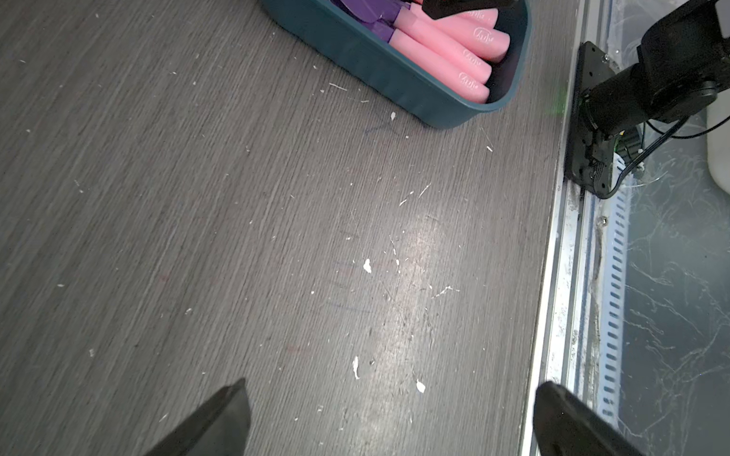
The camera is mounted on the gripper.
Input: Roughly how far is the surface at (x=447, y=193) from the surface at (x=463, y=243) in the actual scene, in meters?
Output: 0.05m
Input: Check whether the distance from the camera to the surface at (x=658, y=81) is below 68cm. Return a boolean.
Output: true
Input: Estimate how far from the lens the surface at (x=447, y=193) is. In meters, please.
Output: 0.31m
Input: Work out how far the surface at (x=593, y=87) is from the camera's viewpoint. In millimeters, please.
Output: 394mm
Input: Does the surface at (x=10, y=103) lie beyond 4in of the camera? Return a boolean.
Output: true
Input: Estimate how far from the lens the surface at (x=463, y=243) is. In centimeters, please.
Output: 31cm
